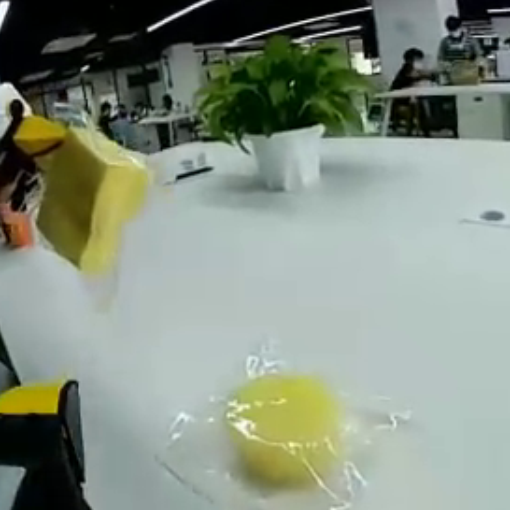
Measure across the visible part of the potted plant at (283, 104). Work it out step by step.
Physical size ≈ 29.6 cm
Edges: (243, 149), (335, 49)
Apparent size = √((335 - 243)² + (149 - 49)²) = 136 px
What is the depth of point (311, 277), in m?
0.481
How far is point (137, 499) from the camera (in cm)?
19.8
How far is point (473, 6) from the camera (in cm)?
584.4
